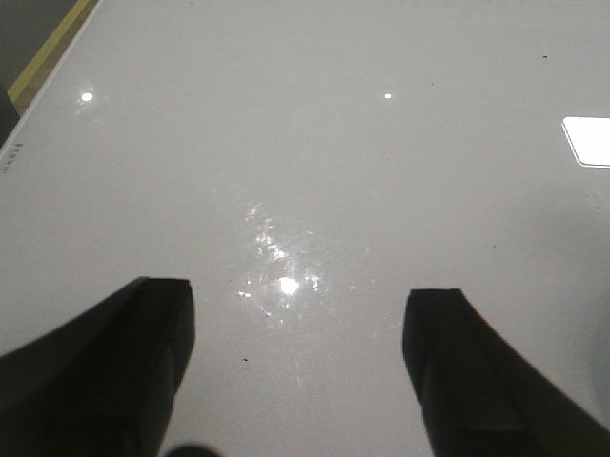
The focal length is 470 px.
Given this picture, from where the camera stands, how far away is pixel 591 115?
1.747 feet

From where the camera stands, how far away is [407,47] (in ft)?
2.057

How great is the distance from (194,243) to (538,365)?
0.296 meters

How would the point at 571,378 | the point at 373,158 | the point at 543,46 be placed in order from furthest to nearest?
the point at 543,46
the point at 373,158
the point at 571,378

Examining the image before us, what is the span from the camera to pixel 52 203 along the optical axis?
1.499ft

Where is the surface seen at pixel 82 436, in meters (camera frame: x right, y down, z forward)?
(-0.033, 0.034, 0.069)

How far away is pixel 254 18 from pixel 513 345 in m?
0.546

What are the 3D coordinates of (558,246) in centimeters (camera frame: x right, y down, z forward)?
(22.4, 3.4, 41.8)

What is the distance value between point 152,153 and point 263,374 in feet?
0.893

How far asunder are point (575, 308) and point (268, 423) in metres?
0.257

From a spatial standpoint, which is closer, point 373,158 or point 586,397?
point 586,397

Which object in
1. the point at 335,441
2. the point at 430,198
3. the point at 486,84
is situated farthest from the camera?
the point at 486,84

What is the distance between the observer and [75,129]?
0.526 meters

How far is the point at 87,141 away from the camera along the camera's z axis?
514 millimetres

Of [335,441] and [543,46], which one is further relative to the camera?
[543,46]

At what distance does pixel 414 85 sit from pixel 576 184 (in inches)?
8.42

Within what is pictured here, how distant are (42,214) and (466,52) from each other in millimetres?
534

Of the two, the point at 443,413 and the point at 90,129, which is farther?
the point at 90,129

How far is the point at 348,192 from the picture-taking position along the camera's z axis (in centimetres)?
46.2

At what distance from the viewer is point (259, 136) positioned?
517 millimetres

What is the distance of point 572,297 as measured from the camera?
38.6cm

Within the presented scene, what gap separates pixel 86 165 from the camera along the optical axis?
490 mm

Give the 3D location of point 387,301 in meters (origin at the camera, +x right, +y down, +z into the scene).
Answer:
(0.067, 0.077, 0.385)
